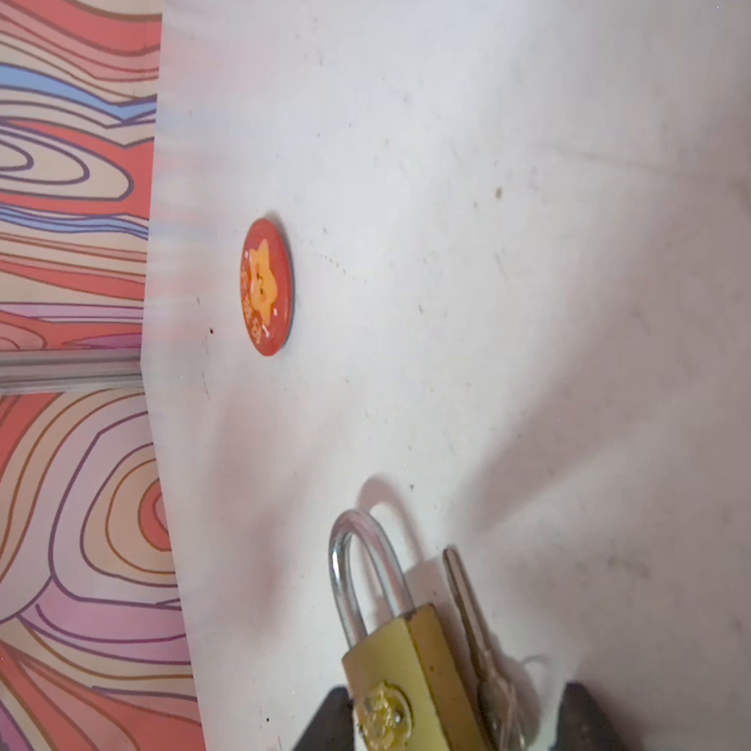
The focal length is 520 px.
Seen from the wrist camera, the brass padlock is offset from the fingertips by 0.7 cm left.
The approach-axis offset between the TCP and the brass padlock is 1.6 cm.
